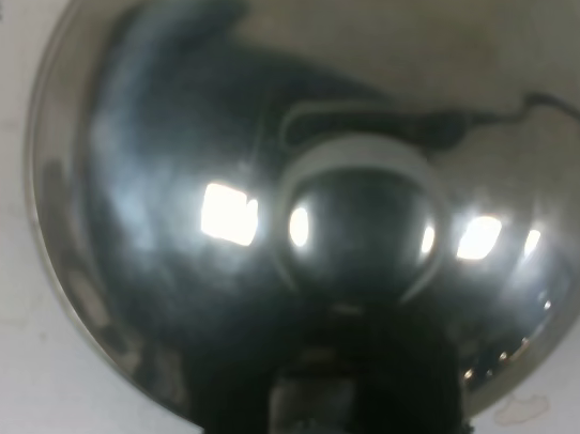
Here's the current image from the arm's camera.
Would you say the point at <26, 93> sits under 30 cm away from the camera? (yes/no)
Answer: yes
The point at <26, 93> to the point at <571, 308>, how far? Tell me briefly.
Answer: ~17.0 cm
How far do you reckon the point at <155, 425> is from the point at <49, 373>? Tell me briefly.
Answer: Straight line: 3.4 cm.
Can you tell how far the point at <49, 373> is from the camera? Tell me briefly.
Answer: The point at <49, 373> sits about 18.8 cm away.
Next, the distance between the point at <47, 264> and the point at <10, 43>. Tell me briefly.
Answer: It's about 6.3 cm.
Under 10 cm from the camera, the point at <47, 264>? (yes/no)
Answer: no
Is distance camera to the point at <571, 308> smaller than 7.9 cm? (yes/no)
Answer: no
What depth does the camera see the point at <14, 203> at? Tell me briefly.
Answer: The camera is 18.6 cm from the point at <14, 203>.
